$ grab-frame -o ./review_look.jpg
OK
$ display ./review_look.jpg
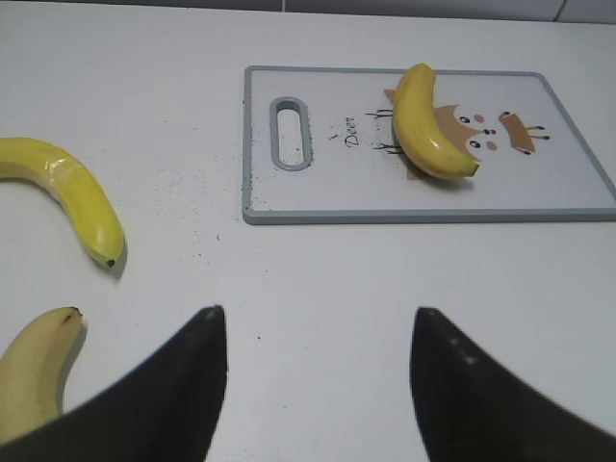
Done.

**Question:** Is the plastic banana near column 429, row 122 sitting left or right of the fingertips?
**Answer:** right

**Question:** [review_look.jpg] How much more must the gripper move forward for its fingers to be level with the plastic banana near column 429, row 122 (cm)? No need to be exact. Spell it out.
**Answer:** thirty-four centimetres

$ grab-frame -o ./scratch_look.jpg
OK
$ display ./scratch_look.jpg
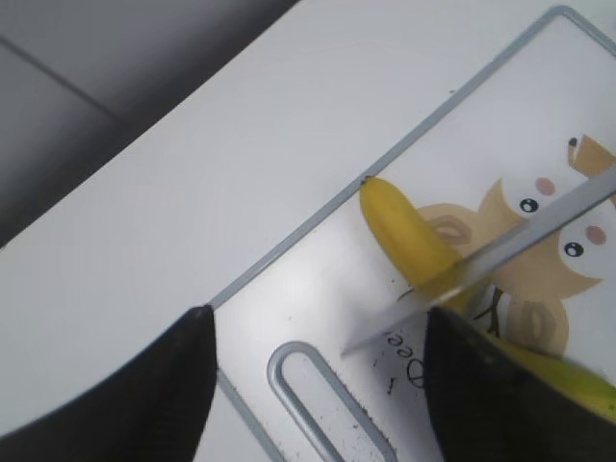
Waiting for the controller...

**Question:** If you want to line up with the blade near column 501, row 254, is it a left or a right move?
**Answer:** right

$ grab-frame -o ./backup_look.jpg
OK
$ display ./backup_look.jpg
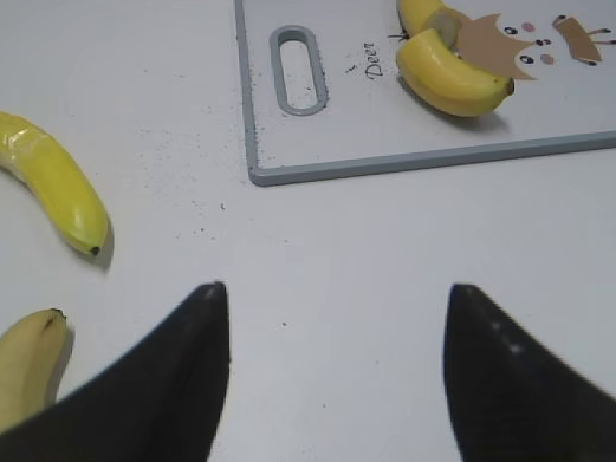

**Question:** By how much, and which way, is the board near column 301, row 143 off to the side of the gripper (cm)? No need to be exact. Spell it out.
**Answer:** two centimetres to the left

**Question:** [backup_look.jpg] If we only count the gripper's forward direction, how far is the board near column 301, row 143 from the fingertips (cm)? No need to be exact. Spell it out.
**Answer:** thirty-one centimetres

